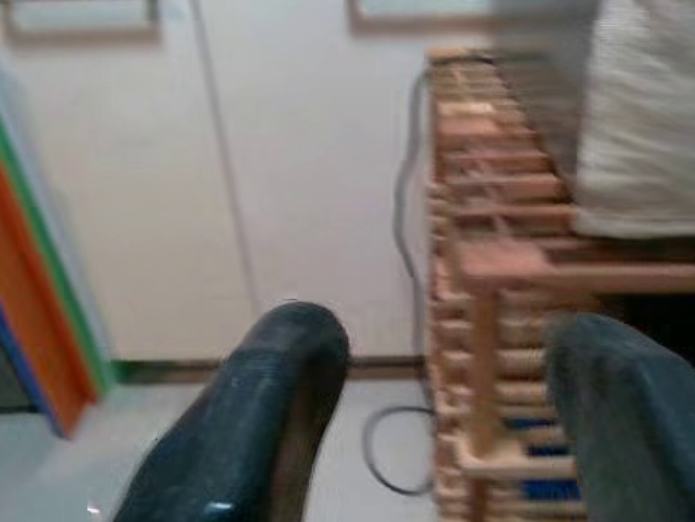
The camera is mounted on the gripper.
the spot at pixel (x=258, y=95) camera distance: 80.3 cm
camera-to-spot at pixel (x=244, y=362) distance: 7.6 cm
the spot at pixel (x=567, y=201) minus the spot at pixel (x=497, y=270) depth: 6.2 cm
